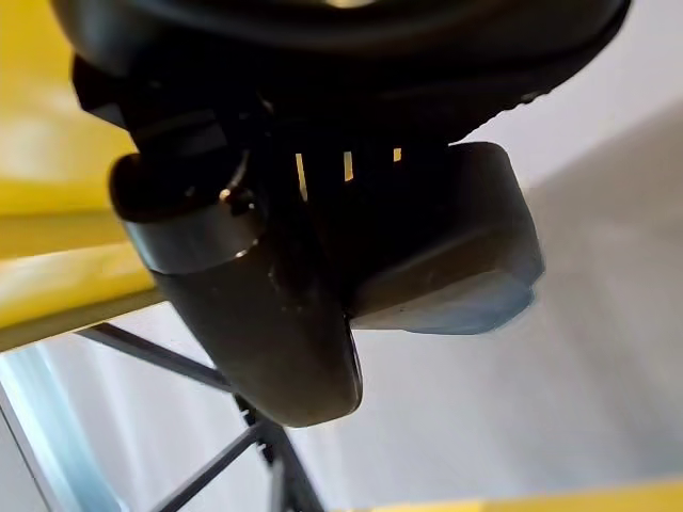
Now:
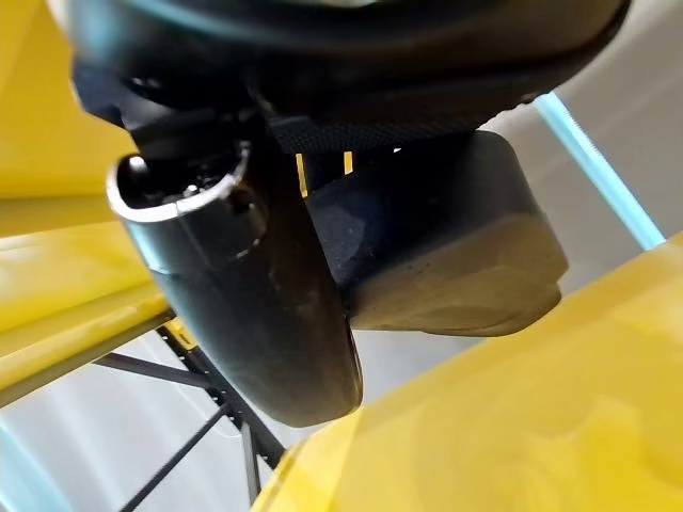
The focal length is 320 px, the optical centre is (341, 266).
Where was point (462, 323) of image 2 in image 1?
on the gripper
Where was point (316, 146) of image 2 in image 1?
on the gripper
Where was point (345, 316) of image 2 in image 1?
on the gripper
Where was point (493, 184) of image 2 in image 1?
on the gripper
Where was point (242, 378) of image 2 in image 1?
on the gripper
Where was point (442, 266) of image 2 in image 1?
moved
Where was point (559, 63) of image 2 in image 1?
on the gripper
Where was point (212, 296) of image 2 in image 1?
on the gripper
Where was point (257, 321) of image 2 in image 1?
on the gripper
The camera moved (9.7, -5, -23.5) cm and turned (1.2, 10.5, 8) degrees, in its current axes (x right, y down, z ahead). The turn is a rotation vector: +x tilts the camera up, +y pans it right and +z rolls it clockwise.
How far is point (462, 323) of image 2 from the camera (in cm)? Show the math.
Same point in image 1: it moves with the camera, so can't triangulate
Depth by eye ≈ 10.6 cm
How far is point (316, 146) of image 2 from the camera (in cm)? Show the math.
Same point in image 1: it moves with the camera, so can't triangulate
Depth by eye ≈ 6.0 cm
